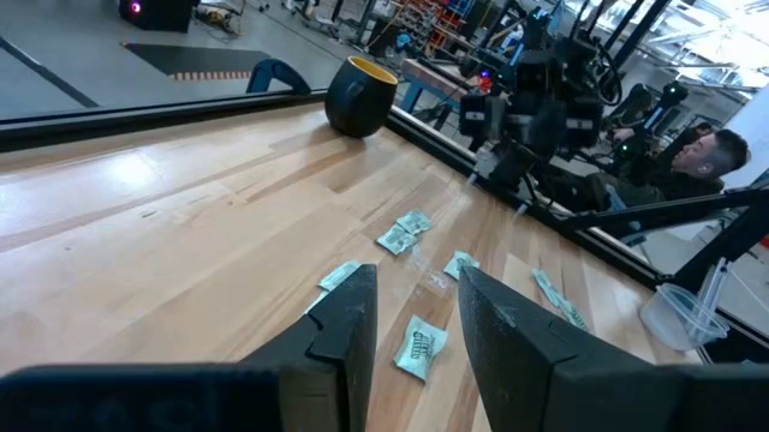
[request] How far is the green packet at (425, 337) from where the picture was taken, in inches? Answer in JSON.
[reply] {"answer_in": 13.1}
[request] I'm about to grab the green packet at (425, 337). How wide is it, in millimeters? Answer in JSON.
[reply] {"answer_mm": 29}
